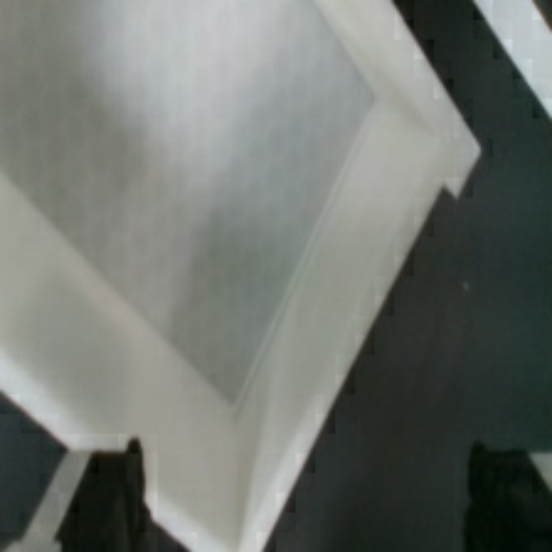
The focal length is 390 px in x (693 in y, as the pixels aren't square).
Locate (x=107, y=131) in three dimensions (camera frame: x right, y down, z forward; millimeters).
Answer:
(-51, -23, 115)

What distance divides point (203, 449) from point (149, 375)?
0.021m

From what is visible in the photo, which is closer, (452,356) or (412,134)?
(412,134)

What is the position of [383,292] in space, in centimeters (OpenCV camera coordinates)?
(2.4, 0.3, 9.1)

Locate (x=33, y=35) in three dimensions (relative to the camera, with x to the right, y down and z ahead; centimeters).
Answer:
(-6.8, -3.7, 10.7)

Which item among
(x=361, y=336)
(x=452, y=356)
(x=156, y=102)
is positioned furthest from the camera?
(x=452, y=356)

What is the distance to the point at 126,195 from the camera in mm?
119

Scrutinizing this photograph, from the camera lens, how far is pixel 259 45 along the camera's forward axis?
0.377 ft

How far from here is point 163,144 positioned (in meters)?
0.117

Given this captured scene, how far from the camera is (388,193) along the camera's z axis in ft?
0.324

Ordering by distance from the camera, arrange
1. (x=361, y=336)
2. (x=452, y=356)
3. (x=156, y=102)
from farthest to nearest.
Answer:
1. (x=452, y=356)
2. (x=156, y=102)
3. (x=361, y=336)

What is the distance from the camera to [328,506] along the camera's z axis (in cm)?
15.6

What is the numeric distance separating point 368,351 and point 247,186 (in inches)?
2.24

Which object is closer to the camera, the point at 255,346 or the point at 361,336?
the point at 361,336

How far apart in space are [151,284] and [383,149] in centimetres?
7.5

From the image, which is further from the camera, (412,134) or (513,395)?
(513,395)

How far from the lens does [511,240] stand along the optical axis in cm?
14.1

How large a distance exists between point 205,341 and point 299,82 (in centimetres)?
5.7

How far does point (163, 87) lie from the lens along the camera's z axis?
0.114m

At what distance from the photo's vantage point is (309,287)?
124 millimetres

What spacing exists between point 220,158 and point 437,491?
11.6 centimetres

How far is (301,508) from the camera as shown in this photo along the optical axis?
0.507ft

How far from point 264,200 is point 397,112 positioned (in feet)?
0.140
